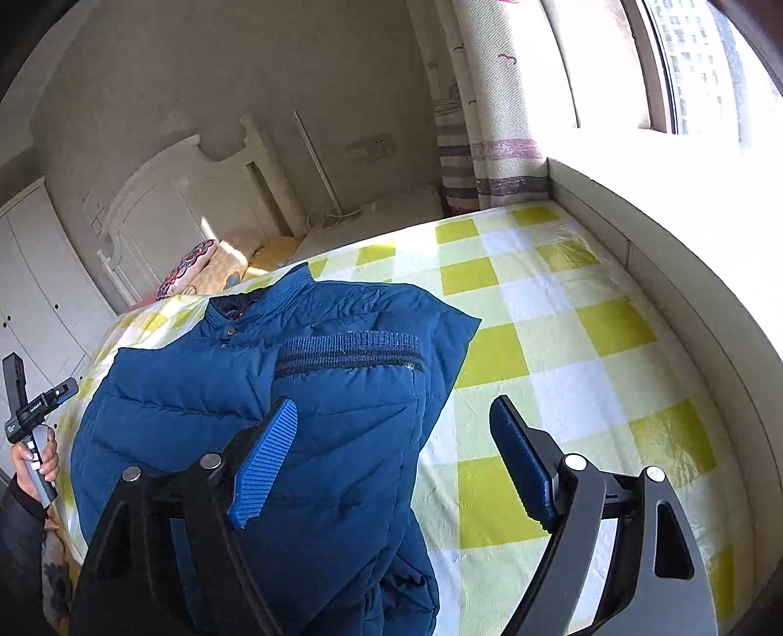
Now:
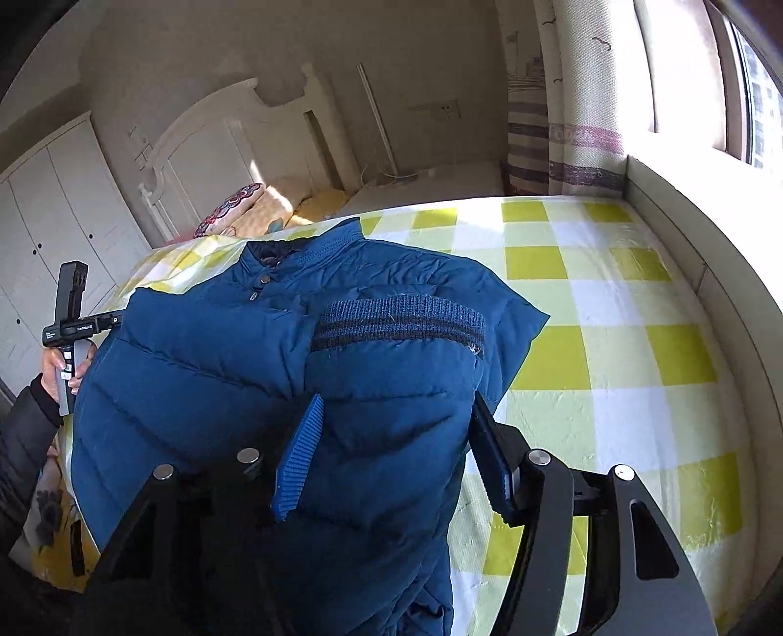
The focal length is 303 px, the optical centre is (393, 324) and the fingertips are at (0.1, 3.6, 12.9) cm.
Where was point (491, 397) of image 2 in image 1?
[435, 397]
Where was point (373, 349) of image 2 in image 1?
[330, 375]
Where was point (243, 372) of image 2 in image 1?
[222, 403]
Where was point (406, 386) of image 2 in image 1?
[359, 401]
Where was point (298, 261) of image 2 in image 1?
[258, 311]
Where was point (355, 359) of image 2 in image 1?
[315, 383]
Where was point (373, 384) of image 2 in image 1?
[332, 401]
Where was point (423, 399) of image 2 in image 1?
[373, 410]
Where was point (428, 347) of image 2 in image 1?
[372, 371]
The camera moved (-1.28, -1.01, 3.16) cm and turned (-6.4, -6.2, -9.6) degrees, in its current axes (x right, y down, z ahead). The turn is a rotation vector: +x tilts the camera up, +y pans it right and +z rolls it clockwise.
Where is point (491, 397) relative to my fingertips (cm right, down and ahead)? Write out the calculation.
Same point in image 1: (435, 397)
Lens distortion: too large to triangulate
Depth by eye ≈ 16.5 cm
Right of the camera ≈ 5.6 cm
Down from the camera ≈ 4.2 cm
Offset = (right, down, depth) − fingertips = (5.6, 4.2, 16.5) − (0.1, 3.6, 12.9) = (5.5, 0.6, 3.6) cm
Would closing now pinch that exact spot? no
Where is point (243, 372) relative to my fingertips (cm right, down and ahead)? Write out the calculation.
Same point in image 1: (222, 403)
Lens distortion: too large to triangulate
Depth by eye ≈ 15.4 cm
Right of the camera ≈ -8.4 cm
Down from the camera ≈ 2.7 cm
Offset = (right, down, depth) − fingertips = (-8.4, 2.7, 15.4) − (0.1, 3.6, 12.9) = (-8.5, -0.9, 2.5) cm
Would closing now pinch that exact spot? no
